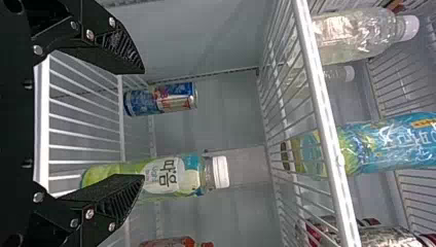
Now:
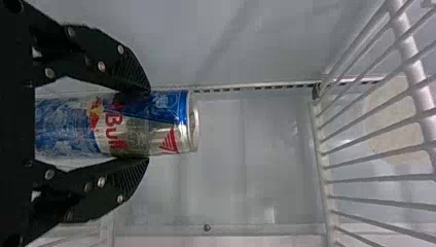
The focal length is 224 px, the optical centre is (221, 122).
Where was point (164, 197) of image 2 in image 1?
[180, 137]
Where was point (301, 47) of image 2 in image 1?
[242, 53]
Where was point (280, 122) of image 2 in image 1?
[241, 90]
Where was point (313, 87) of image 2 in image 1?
[255, 69]
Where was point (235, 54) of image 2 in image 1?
[211, 58]
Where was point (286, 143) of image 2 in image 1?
[245, 101]
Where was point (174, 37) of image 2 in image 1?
[182, 55]
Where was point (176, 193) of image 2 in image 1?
[187, 135]
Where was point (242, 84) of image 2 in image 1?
[217, 71]
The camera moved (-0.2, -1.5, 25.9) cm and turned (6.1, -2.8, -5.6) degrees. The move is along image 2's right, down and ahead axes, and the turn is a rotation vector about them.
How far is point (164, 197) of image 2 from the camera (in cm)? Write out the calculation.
Match in image 1: (180, 137)
Lens distortion: small
With the camera's turn undone = (180, 137) rotated by (-6.1, 2.8, 5.6) degrees = (188, 157)
Parallax in y = 157 - 197 = -40 px
Pixels from centre = 157 - 122 = 35 px
Depth = (focal length * move down - pixels from centre * move ahead) / parallax = (224 * (-1.5) - 35 * 25.9) / (-40) = (-336 - 906.5) / (-40) = -1242.5 / (-40) = 31.1 cm
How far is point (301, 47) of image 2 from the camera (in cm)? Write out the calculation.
Match in image 1: (242, 53)
Lens distortion: small
With the camera's turn undone = (242, 53) rotated by (-6.1, 2.8, 5.6) degrees = (258, 81)
Parallax in x = 258 - 301 = -43 px
Pixels from centre = 258 - 221 = 37 px
Depth = (focal length * move right - pixels from centre * move ahead) / parallax = (224 * (-0.2) - 37 * 25.9) / (-43) = (-44.8 - 958.3) / (-43) = -1003.1 / (-43) = 23.3 cm
